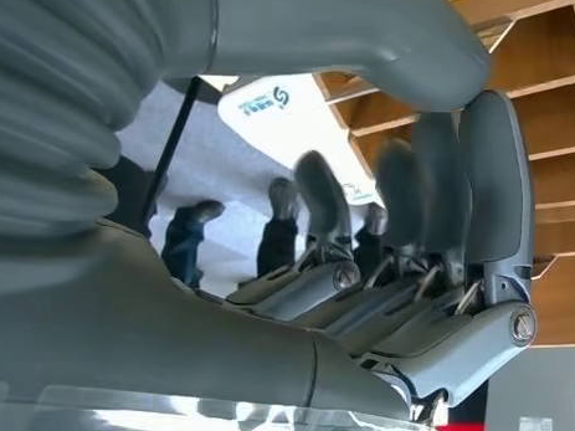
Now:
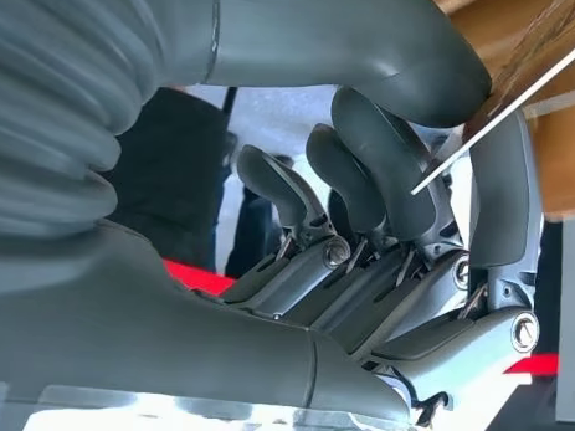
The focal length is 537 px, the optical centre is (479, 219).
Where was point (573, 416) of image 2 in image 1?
out of view
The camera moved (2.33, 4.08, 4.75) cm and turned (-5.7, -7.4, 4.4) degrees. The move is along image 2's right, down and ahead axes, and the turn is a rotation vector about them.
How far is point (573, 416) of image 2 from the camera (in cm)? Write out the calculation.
Match in image 1: out of view, so can't triangulate
Depth by eye ≈ 101.7 cm
